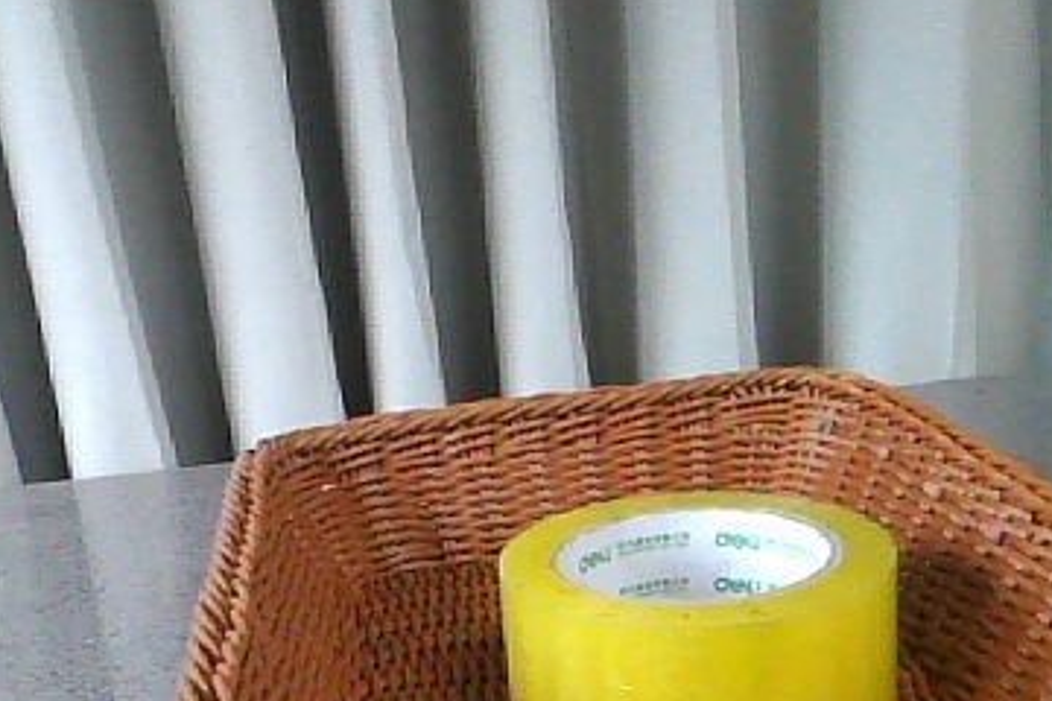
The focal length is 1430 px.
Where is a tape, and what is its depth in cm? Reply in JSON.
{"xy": [696, 635], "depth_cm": 35.4}
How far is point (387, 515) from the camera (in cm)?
54.9
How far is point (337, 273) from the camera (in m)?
0.772
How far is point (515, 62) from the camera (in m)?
0.719
